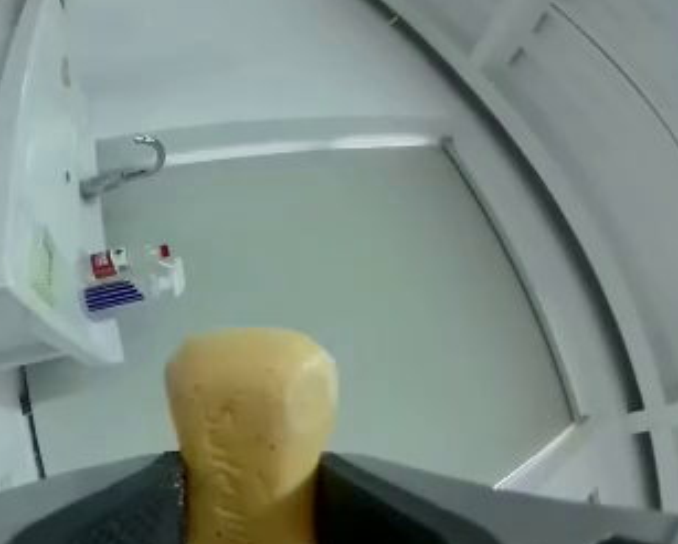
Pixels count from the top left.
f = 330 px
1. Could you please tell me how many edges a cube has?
Twelve edges
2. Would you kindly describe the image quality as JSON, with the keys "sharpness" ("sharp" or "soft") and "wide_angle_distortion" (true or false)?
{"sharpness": "soft", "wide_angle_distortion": true}
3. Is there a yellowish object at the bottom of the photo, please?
Yes, there is.
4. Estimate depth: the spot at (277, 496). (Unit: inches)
~3.0 in
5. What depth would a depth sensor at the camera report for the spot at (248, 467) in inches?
~3.0 in
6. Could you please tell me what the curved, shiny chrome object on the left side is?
A faucet
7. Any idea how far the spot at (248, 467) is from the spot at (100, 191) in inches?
~38.6 in
